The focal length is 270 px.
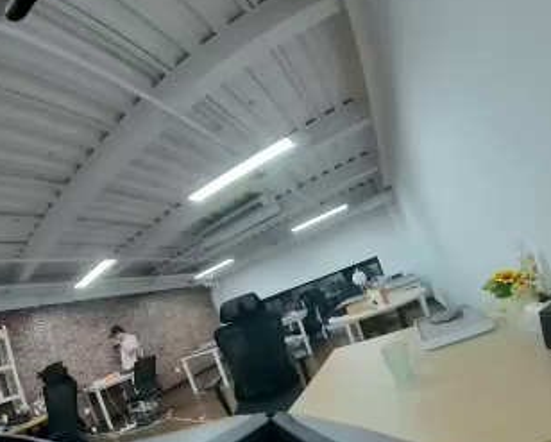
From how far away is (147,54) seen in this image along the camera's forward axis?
1868 mm

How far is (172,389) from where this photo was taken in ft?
15.123

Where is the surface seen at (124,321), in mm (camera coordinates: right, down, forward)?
(-3089, 1912, 4758)

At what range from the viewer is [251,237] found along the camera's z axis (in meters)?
5.168

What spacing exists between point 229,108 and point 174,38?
963 mm

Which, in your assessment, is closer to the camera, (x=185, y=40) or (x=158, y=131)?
(x=185, y=40)

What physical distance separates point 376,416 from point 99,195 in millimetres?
3645

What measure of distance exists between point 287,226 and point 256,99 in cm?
272.0

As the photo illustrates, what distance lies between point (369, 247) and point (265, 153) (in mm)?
3050

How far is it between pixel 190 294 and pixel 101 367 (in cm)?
242.5

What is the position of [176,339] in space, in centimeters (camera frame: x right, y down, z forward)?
(-213.1, 242.8, 510.9)

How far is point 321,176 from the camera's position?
16.713ft

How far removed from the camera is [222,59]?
1.803 metres

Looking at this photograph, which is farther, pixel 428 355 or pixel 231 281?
pixel 231 281

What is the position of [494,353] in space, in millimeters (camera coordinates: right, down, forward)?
(591, 323, 538)

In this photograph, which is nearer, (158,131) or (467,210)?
(467,210)

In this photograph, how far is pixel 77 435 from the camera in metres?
1.334

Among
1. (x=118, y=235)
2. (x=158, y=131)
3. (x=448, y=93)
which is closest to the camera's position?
(x=448, y=93)

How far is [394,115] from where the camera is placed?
8.086ft

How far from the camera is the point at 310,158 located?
14.317 ft

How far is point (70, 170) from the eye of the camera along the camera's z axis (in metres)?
2.504

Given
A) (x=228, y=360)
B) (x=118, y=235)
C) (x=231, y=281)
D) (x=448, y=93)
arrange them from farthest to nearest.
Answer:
(x=231, y=281) → (x=118, y=235) → (x=228, y=360) → (x=448, y=93)

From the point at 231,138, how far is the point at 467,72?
2.611 m
